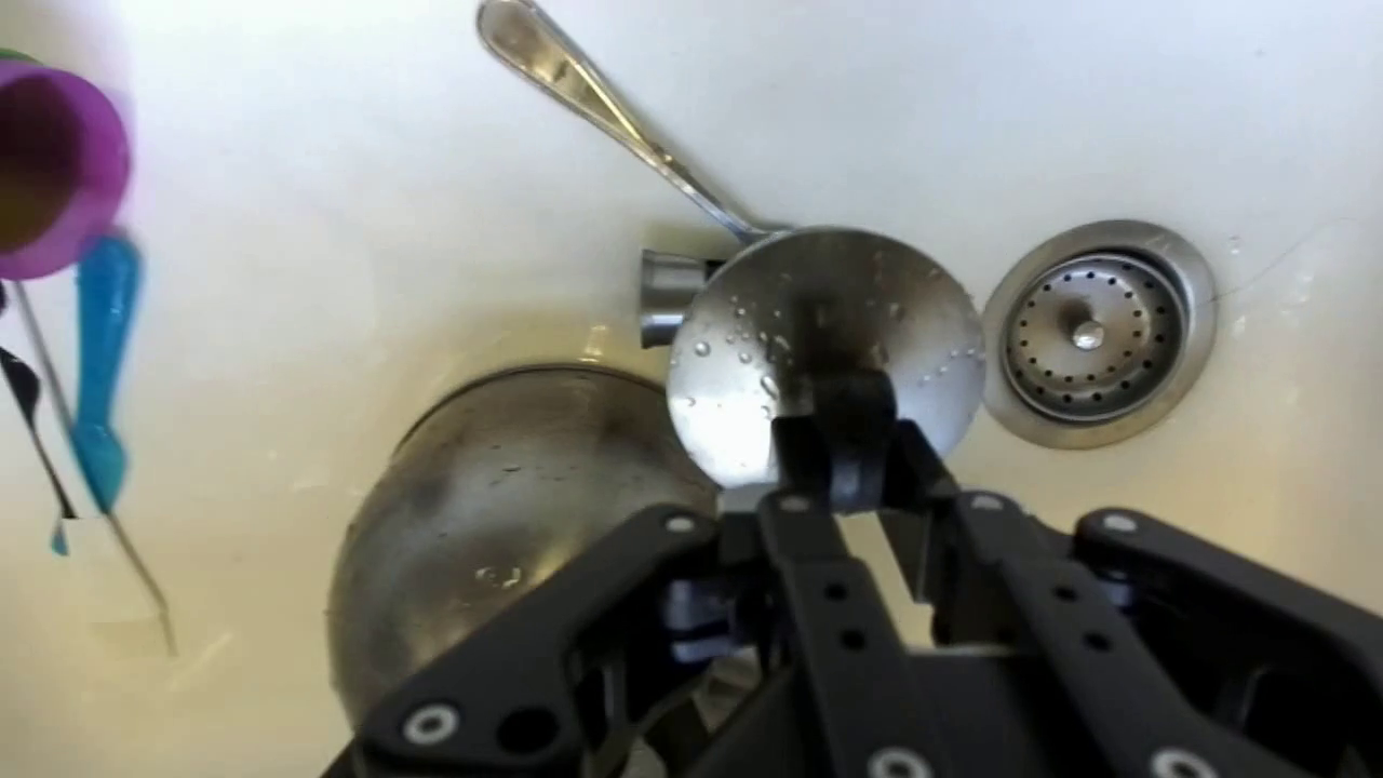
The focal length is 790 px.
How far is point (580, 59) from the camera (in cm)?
30.9
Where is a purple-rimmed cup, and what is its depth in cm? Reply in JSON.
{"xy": [107, 161], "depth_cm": 31.8}
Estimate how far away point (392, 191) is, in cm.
33.0
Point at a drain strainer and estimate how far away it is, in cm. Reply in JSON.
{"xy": [1095, 334], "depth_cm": 36.6}
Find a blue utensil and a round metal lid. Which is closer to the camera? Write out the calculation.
Blue utensil: at (104, 358), depth ~ 35.5 cm
Round metal lid: at (755, 334), depth ~ 17.9 cm
Compare the depths: 17.9 < 35.5
Closer: round metal lid
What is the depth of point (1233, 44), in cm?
31.4
